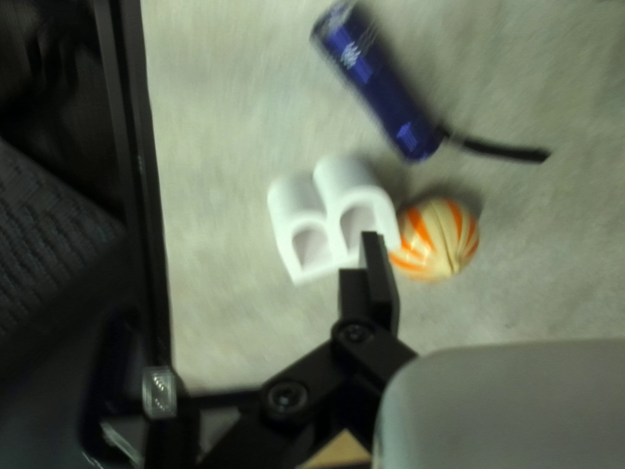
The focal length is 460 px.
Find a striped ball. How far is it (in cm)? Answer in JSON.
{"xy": [437, 239], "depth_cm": 26.0}
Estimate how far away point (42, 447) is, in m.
0.722
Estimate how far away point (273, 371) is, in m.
0.367
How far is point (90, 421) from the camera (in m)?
0.370
